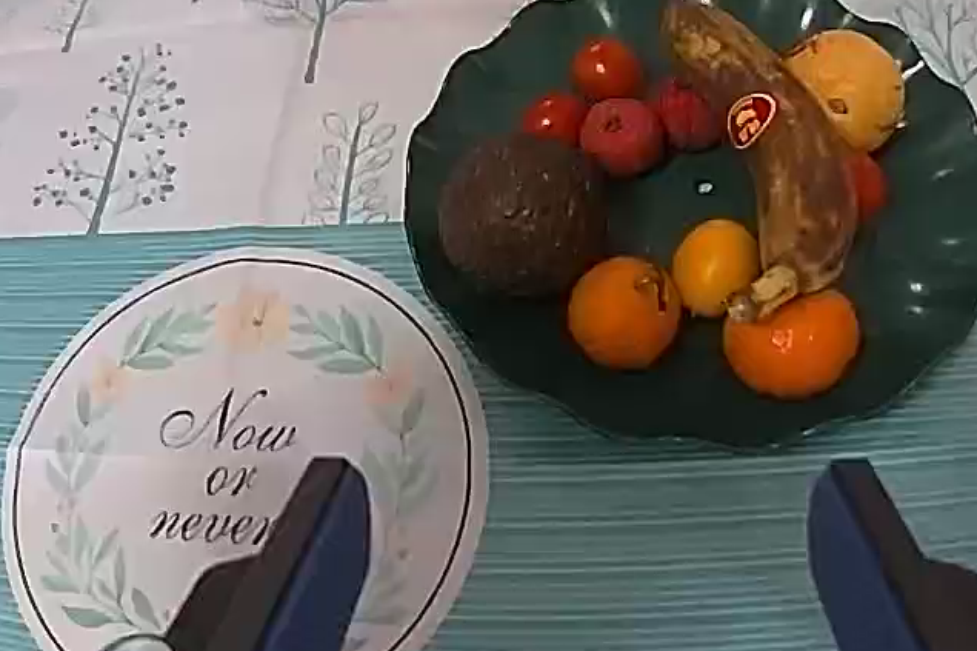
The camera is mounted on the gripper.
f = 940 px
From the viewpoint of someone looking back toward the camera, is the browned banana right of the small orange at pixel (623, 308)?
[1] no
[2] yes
[1] no
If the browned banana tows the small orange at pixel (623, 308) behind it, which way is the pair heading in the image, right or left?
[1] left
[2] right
[2] right
